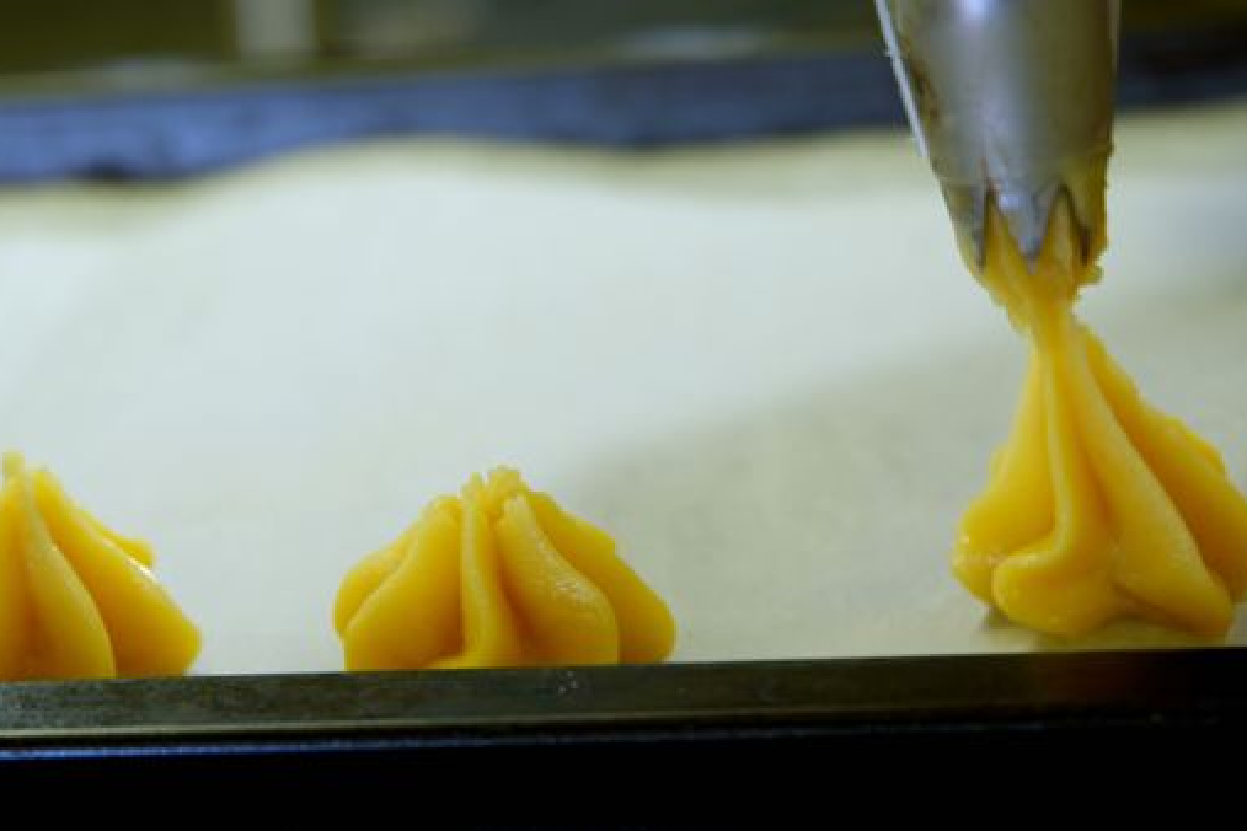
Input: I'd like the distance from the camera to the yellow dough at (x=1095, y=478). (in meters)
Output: 0.359m
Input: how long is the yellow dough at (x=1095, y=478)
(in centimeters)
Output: 5.6cm
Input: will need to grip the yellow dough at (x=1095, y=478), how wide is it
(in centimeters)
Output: 3.4cm
